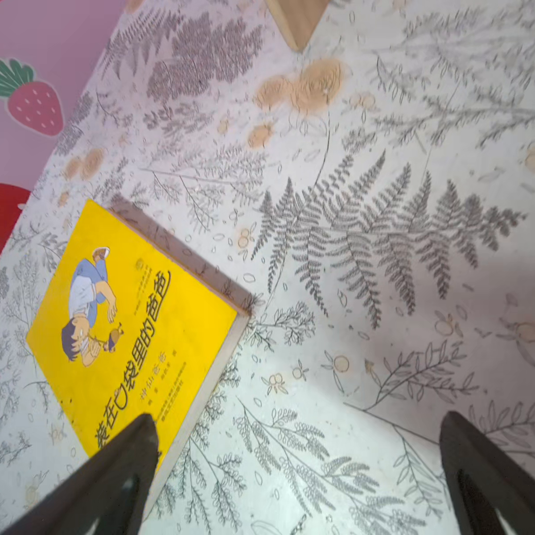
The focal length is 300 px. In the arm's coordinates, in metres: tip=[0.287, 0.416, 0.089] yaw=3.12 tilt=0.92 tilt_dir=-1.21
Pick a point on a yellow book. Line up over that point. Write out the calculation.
Yellow book: at (130, 314)
Where the gripper would land: (357, 413)
Gap right in the picture: about -0.165 m
Gap up in the picture: about 0.059 m
Picture right, in the arm's axes = (cos(yaw), sin(yaw)) = (cos(3.12), sin(3.12)) = (-1.000, 0.022)
Picture up, in the arm's axes = (-sin(yaw), cos(yaw)) = (-0.022, -1.000)
Move = gap right * picture right + gap up * picture up = -0.165 * (-1.000, 0.022) + 0.059 * (-0.022, -1.000) = (0.164, -0.063) m
Goal = tip + move = (0.287, 0.416) + (0.164, -0.063) = (0.451, 0.353) m
Length of the move = sqrt(0.164^2 + (-0.063)^2) = 0.176 m
Lined up already (within 0.02 m)? 0.176 >= 0.02, so no
